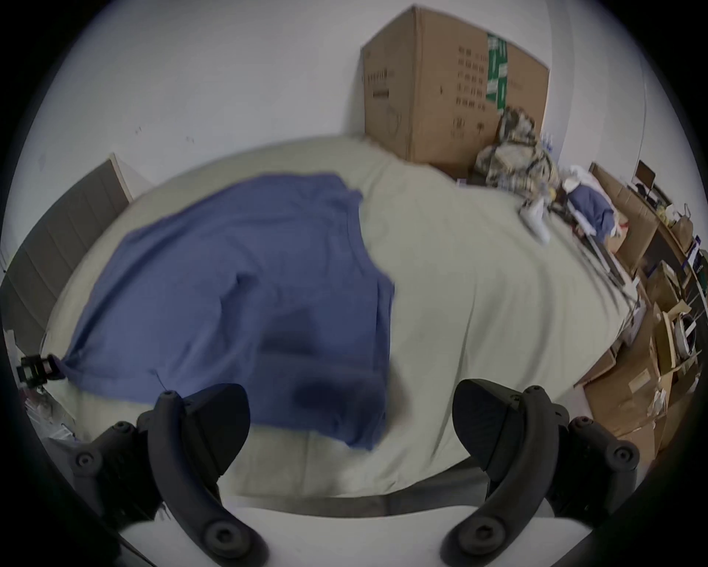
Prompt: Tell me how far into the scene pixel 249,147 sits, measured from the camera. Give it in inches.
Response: 33.2 inches or so.

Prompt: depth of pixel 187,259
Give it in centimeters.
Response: It's roughly 26.5 centimeters from the lens.

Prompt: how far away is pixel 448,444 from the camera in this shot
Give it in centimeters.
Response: About 12.1 centimeters from the camera.

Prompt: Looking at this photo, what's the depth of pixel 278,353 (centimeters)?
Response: Estimated at 17.6 centimeters.

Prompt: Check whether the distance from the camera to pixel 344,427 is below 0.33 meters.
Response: Yes.

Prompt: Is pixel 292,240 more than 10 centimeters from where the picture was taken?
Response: Yes.

